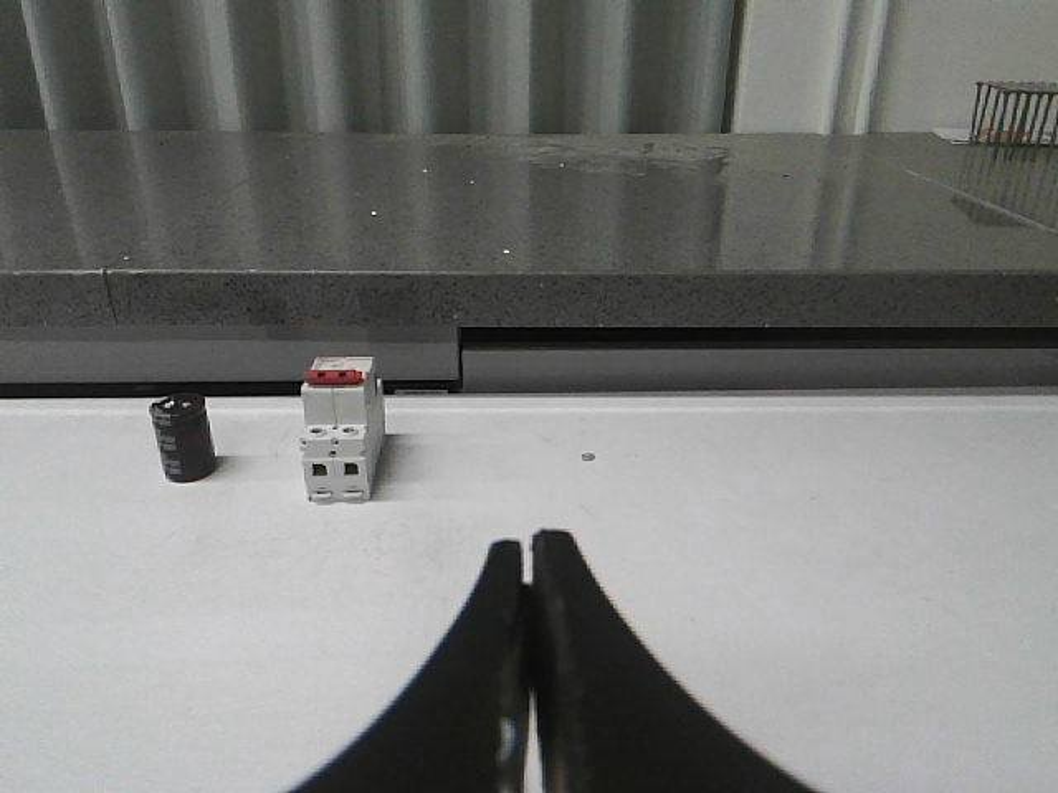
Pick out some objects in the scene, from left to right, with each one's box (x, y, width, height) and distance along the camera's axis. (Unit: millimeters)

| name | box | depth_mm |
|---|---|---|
| black cylinder | [150, 393, 67, 89] | 470 |
| white and red box | [301, 357, 84, 147] | 448 |
| black wire rack | [970, 81, 88, 66] | 994 |

